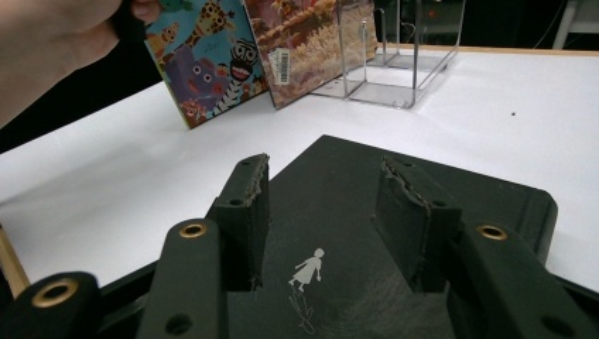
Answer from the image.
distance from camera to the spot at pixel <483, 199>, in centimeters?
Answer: 16.1 cm
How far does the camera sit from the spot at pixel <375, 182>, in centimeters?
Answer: 18.8 cm
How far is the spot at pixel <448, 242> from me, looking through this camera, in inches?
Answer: 2.8 in
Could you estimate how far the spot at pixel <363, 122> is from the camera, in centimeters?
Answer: 31.8 cm
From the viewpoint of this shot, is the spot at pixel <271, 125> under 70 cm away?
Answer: yep
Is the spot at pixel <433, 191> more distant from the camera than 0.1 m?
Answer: nope
